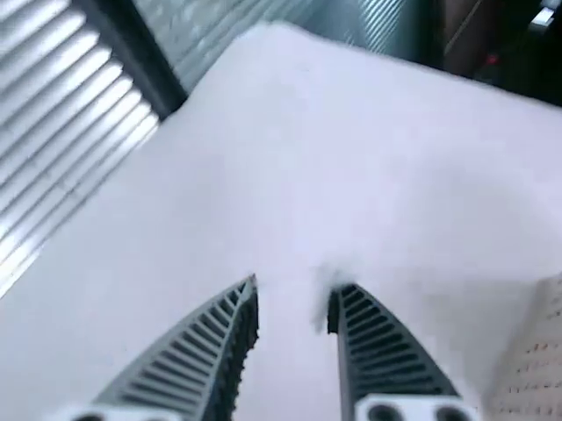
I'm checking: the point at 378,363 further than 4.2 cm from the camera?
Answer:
yes
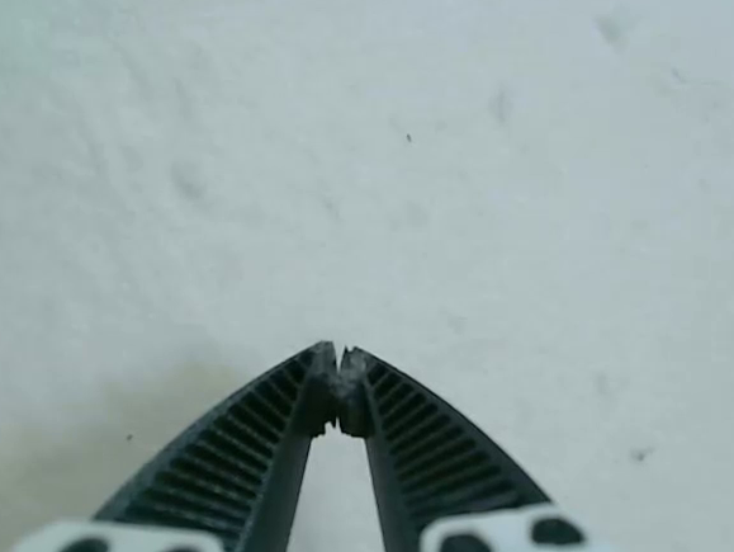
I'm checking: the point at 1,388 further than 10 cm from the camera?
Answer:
yes
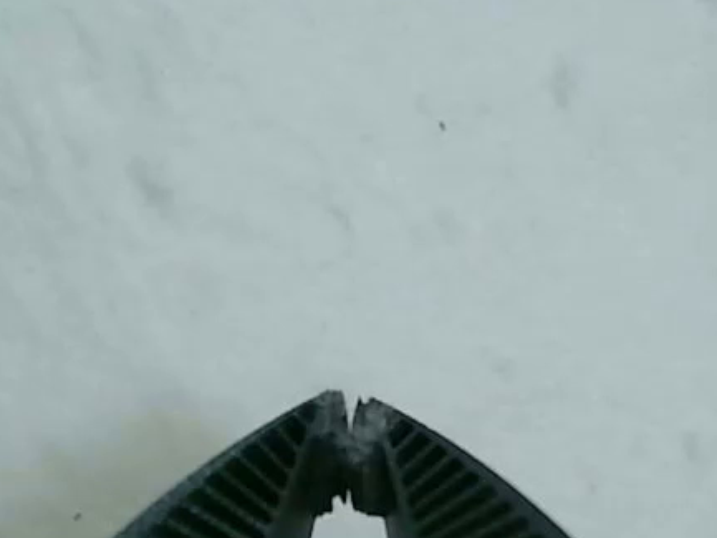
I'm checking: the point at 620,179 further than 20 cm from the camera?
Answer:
yes
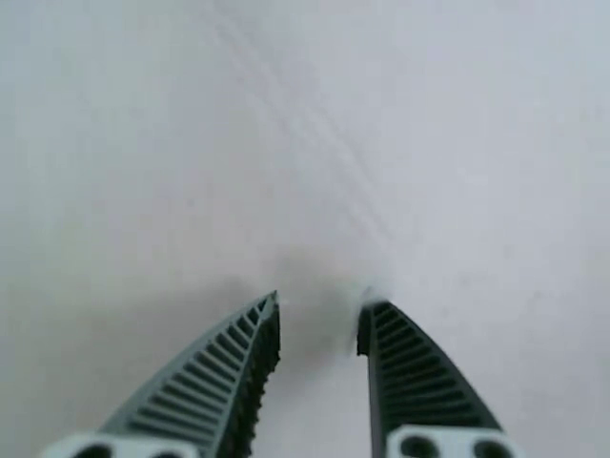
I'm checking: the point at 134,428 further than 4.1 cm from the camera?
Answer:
yes
